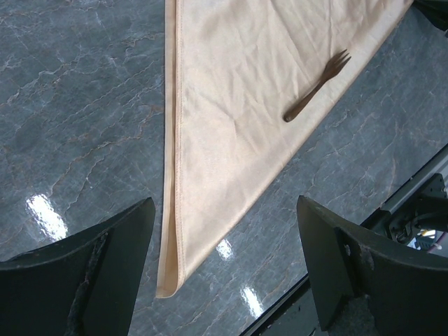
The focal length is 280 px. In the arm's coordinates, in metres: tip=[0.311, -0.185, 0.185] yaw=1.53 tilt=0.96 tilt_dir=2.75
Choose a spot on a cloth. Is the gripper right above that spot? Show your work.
Cloth: at (243, 57)
Where the gripper would land: (157, 186)
Error right in the picture ~ 0.108 m
Error up in the picture ~ 0.162 m
Picture right, in the arm's axes = (cos(yaw), sin(yaw)) = (cos(1.53), sin(1.53)) = (0.041, 0.999)
Picture up, in the arm's axes = (-sin(yaw), cos(yaw)) = (-0.999, 0.041)
Move = error right * picture right + error up * picture up = 0.108 * (0.041, 0.999) + 0.162 * (-0.999, 0.041) = (-0.157, 0.115) m
Target = tip + move = (0.311, -0.185) + (-0.157, 0.115) = (0.154, -0.070) m
Length of the move = sqrt((-0.157)**2 + 0.115**2) = 0.195 m
Lined up (within 0.02 m)? 0.195 >= 0.02, so no
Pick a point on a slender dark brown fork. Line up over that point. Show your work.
Slender dark brown fork: at (337, 63)
Where the gripper would land: (157, 186)
Error right in the picture ~ 0.277 m
Error up in the picture ~ 0.183 m
Picture right, in the arm's axes = (cos(yaw), sin(yaw)) = (cos(1.53), sin(1.53)) = (0.041, 0.999)
Picture up, in the arm's axes = (-sin(yaw), cos(yaw)) = (-0.999, 0.041)
Move = error right * picture right + error up * picture up = 0.277 * (0.041, 0.999) + 0.183 * (-0.999, 0.041) = (-0.171, 0.284) m
Target = tip + move = (0.311, -0.185) + (-0.171, 0.284) = (0.140, 0.099) m
Length of the move = sqrt((-0.171)**2 + 0.284**2) = 0.332 m
Lined up before moving (within 0.02 m)? 0.332 >= 0.02, so no
